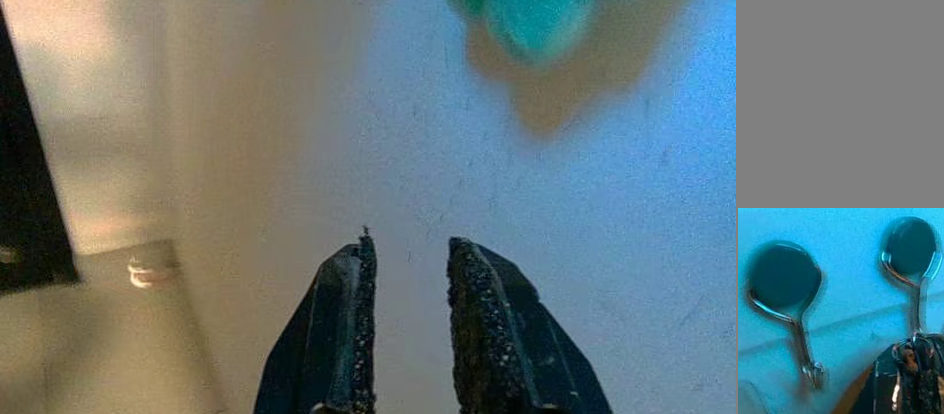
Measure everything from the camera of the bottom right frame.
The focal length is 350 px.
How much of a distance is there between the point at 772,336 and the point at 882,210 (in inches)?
1.98

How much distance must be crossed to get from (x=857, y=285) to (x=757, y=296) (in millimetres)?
30

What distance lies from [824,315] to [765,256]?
2.6 centimetres

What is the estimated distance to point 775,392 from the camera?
109 millimetres

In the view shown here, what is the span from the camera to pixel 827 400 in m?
0.114

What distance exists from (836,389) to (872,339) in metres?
0.020

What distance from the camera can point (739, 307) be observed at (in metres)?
0.098

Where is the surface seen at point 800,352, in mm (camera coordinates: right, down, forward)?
(-12, 13, 109)

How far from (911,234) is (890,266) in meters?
0.012

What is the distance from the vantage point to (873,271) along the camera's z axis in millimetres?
107

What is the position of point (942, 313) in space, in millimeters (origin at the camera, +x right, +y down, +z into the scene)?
(37, 1, 122)

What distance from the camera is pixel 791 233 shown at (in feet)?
0.317

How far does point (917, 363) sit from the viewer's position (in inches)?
3.60

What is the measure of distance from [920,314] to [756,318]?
0.178 feet

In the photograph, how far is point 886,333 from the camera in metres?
0.116

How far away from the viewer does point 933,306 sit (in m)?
0.119

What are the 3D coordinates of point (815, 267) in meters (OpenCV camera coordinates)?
(-0.007, -0.012, 0.100)

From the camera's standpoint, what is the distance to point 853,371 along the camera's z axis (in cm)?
11.6
